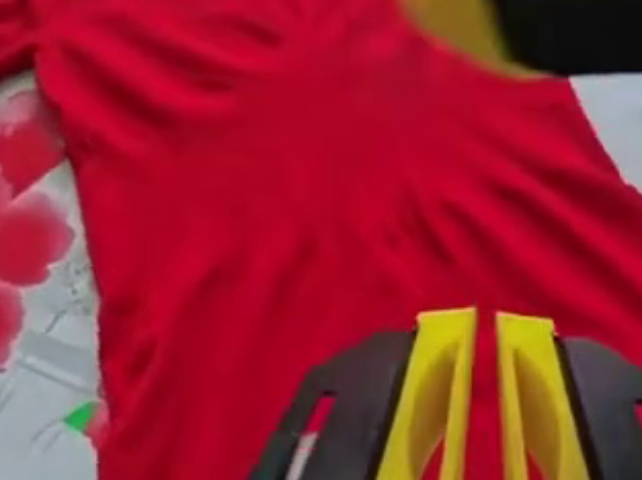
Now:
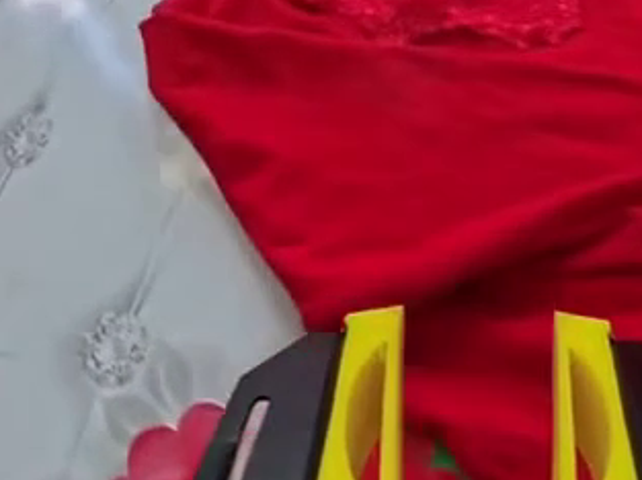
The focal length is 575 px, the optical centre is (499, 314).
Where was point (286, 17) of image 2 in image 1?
out of view
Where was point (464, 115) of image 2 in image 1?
out of view
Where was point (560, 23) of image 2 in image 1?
out of view
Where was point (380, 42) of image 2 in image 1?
out of view
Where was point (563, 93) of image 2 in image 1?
out of view
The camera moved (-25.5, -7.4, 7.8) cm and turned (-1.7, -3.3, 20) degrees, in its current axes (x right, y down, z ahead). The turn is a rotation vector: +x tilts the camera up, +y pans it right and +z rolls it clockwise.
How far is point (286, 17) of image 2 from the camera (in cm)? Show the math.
Match in image 1: out of view, so can't triangulate
Depth ≈ 25.7 cm
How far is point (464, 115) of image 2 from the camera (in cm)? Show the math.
Match in image 1: out of view, so can't triangulate
Depth ≈ 25.6 cm
